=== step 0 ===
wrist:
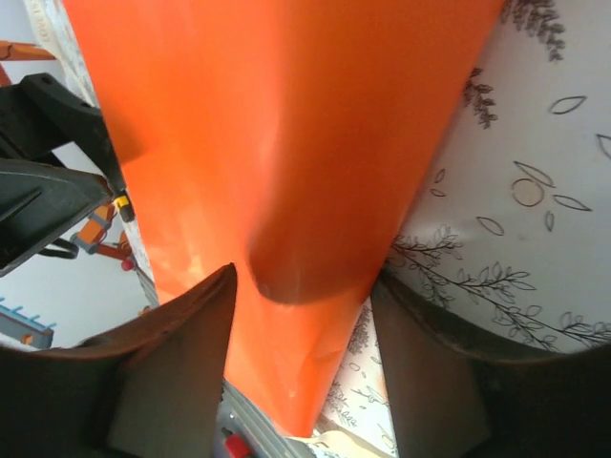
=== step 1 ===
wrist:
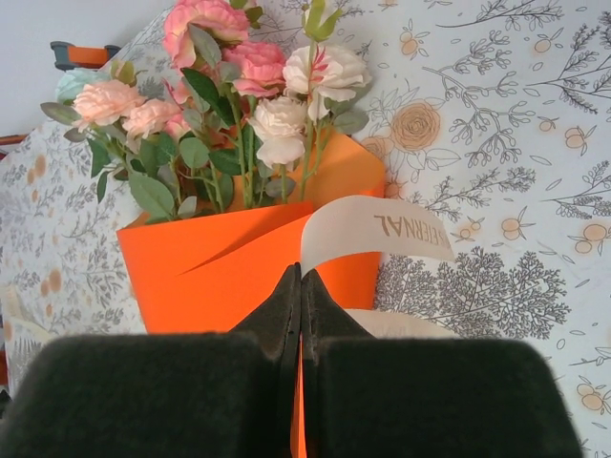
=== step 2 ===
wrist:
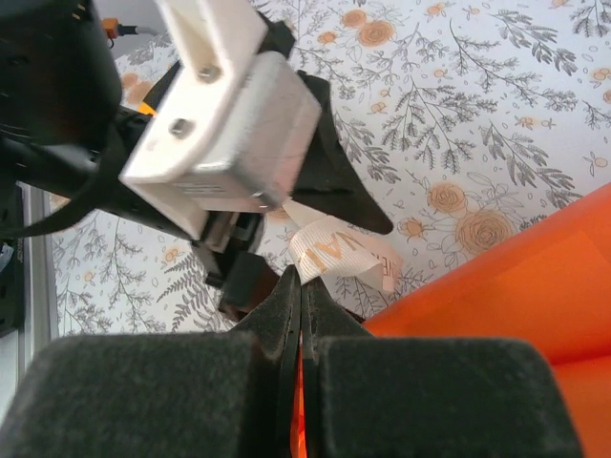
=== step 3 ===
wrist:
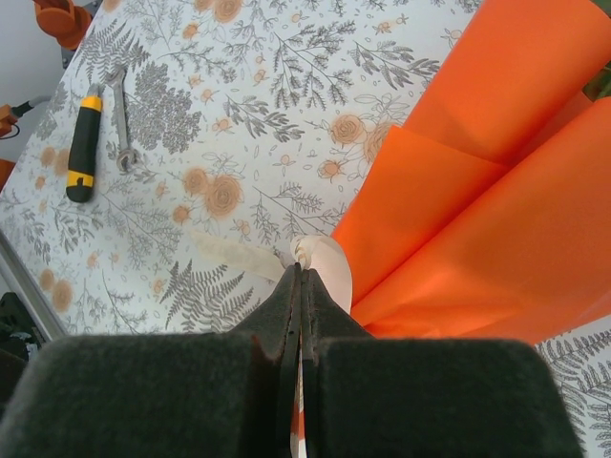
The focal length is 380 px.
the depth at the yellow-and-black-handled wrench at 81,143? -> approx. 47.4 cm
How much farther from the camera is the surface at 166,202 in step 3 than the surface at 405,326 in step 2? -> 21.3 cm
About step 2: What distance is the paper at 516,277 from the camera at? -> approx. 17.3 cm
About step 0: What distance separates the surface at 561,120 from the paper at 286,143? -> approx. 6.5 cm
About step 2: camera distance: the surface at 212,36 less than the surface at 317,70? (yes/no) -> yes
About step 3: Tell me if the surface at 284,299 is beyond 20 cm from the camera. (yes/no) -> no
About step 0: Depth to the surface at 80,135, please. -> approx. 27.7 cm
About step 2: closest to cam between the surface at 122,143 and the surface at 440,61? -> the surface at 122,143
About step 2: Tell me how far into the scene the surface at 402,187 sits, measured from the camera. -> approx. 32.4 cm
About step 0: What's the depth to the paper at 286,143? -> approx. 10.5 cm
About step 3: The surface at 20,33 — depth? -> approx. 53.8 cm
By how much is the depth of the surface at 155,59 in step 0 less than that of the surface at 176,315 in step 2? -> 18.1 cm
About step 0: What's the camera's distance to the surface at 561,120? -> approx. 8.0 cm
